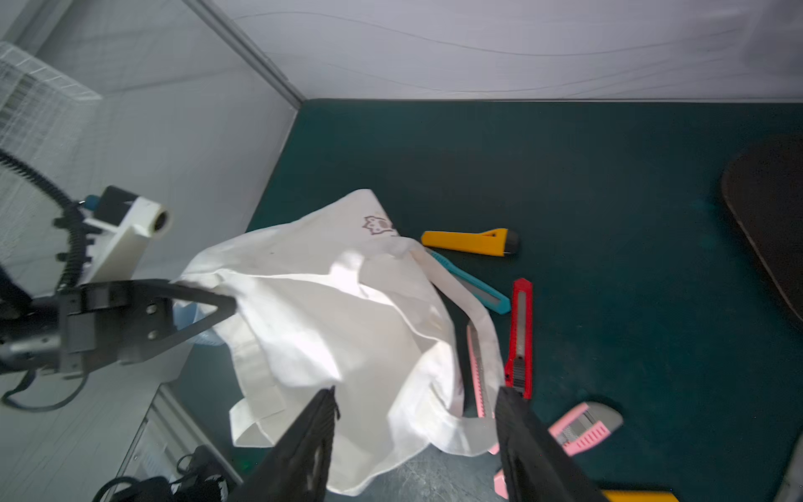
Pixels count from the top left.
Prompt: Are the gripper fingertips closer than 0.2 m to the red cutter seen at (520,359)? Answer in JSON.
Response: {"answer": false}

